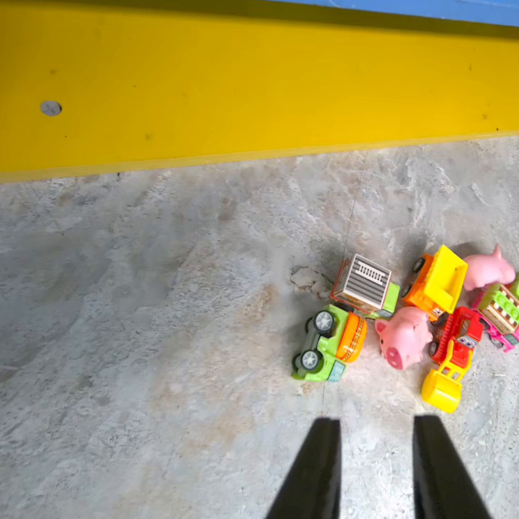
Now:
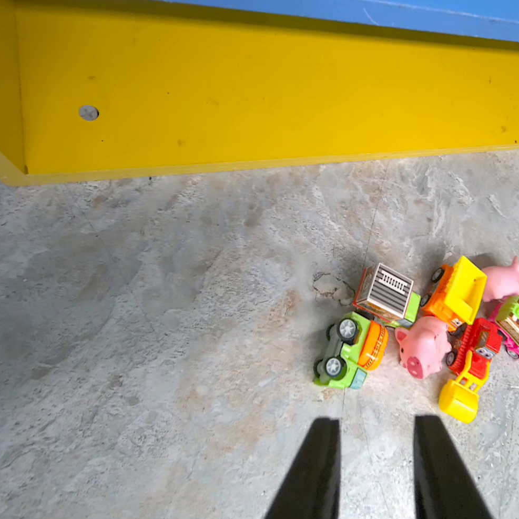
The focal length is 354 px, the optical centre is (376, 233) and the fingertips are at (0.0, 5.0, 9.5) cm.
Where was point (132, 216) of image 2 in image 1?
[99, 213]
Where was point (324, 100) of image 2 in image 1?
[298, 90]
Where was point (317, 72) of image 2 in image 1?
[291, 63]
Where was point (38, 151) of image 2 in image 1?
out of view
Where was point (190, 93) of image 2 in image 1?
[158, 86]
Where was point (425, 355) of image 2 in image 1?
[404, 346]
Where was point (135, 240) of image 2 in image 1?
[103, 238]
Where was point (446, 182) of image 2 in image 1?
[426, 171]
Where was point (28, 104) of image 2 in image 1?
out of view
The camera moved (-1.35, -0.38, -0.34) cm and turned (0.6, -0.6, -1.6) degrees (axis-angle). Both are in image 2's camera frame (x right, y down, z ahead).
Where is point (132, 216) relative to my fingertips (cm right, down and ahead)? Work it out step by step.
In image 1: (99, 213)
Lens distortion: small
Corrected for the turn = (99, 213) rotated by (-0.6, 0.6, 1.6) degrees = (106, 209)
Shift in x = 106 - 132 = -26 px
Pixels from centre = 106 - 376 = -270 px
Depth = (focal length * move right - pixels from centre * move ahead) / shift = (354 * (-1.35) - (-270) * (-0.34)) / (-26) = (-477.9 - 91.8) / (-26) = -569.7 / (-26) = 21.9 cm
Right of the camera = (x - centre x) * depth / focal length = (132 - 376) * 21.9 / 354 = -15.1 cm
Down from the camera = (y - centre y) * depth / focal length = (216 - 233) * 21.9 / 354 = -1.1 cm
Offset = (right, down, depth) - fingertips = (-15.1, -1.1, 21.9) - (0.0, 5.0, 9.5) = (-15.1, -6.1, 12.4) cm
Between the fingers? no
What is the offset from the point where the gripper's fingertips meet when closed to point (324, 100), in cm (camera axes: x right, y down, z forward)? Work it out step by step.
In image 1: (298, 90)
Lens distortion: small
Corrected for the turn = (298, 90) rotated by (-0.6, 0.6, 1.6) degrees = (306, 93)
Shift in x = 306 - 324 = -18 px
Pixels from centre = 306 - 376 = -70 px
Depth = (focal length * move right - pixels from centre * move ahead) / shift = (354 * (-1.35) - (-70) * (-0.34)) / (-18) = (-477.9 - 23.8) / (-18) = -501.7 / (-18) = 27.9 cm
Right of the camera: about -4.2 cm
Down from the camera: about -9.8 cm
Offset = (right, down, depth) - fingertips = (-4.2, -9.8, 27.9) - (0.0, 5.0, 9.5) = (-4.2, -14.8, 18.4) cm
Between the fingers? no
